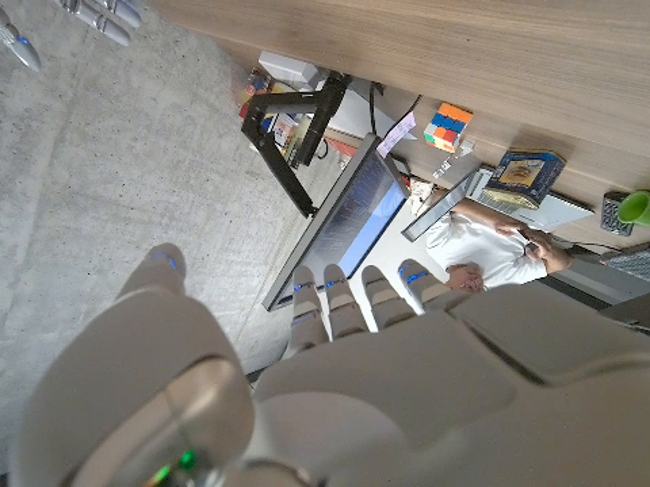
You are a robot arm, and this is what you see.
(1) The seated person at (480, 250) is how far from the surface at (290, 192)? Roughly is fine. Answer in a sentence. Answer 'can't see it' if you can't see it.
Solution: A straight line from the surface at (290, 192) to the seated person at (480, 250) would be 112 cm long.
